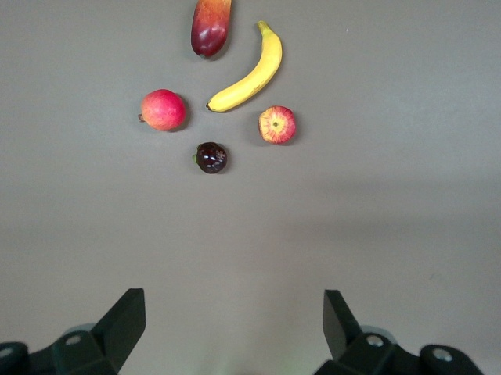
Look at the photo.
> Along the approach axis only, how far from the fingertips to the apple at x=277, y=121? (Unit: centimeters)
39.1 centimeters ahead.
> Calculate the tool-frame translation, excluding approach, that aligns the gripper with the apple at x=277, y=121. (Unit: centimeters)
Move the gripper 5.3 centimeters right and 15.2 centimeters up.
